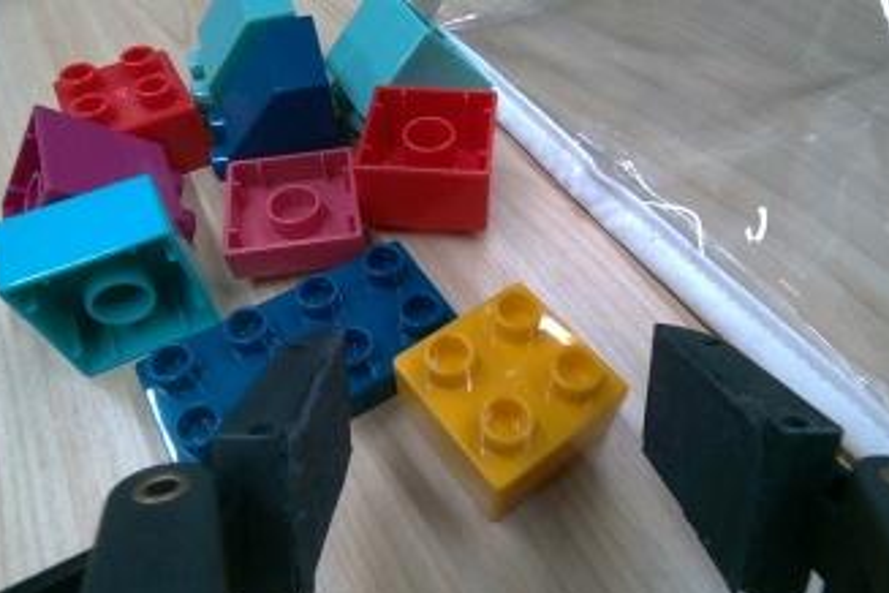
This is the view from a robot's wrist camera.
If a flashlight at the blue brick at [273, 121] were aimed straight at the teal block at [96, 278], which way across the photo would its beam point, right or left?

left

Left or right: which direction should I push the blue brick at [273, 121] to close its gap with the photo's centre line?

right

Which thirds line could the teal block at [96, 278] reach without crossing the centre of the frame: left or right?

left

